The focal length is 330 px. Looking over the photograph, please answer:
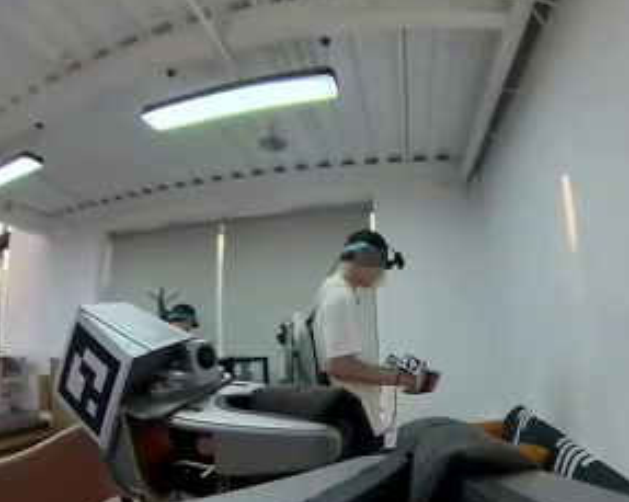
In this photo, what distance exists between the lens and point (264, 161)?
3.386 meters

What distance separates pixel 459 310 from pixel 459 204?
1034 mm

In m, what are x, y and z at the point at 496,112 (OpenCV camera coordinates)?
(1.304, -1.100, 2.181)

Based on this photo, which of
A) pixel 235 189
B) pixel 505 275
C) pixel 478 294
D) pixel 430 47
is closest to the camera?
pixel 430 47

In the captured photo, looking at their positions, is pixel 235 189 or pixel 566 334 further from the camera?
pixel 235 189

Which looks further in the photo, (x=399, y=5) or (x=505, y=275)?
(x=505, y=275)

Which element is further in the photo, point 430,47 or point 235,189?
point 235,189

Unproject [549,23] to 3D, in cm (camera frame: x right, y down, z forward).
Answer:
(103.5, -117.9, 119.8)

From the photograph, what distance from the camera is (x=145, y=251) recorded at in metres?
4.067

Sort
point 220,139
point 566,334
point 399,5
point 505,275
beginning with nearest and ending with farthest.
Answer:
point 566,334
point 399,5
point 505,275
point 220,139

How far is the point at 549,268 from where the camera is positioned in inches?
53.62

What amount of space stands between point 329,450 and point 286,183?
3538 mm

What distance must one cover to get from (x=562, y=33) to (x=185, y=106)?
195.0 cm

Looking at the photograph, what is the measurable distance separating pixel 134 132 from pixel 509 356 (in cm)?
345.2

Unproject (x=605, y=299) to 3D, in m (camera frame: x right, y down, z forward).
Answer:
(1.015, 0.153, 0.860)

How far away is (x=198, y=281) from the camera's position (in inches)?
149.37

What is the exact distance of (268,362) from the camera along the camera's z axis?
336.3cm

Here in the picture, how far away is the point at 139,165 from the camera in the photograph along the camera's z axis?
337.2cm

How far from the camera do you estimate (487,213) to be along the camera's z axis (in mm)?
2561

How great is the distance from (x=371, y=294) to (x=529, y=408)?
189.2 cm

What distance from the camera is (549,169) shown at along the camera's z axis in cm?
135.0

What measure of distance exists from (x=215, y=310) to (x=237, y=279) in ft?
1.318

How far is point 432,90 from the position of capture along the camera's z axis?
2.190 meters
